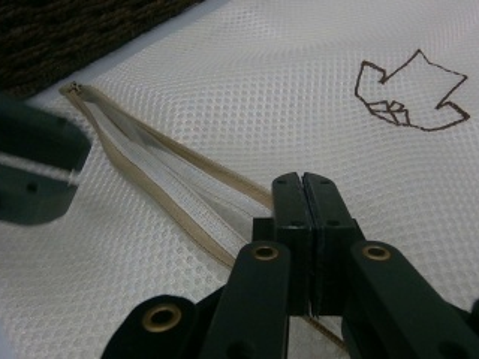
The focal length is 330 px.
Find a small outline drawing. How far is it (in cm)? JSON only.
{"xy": [412, 94], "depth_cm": 17.3}
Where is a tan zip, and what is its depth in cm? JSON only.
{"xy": [147, 184], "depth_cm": 14.7}
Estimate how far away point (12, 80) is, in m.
0.182
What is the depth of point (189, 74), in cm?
19.3
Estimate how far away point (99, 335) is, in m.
0.106
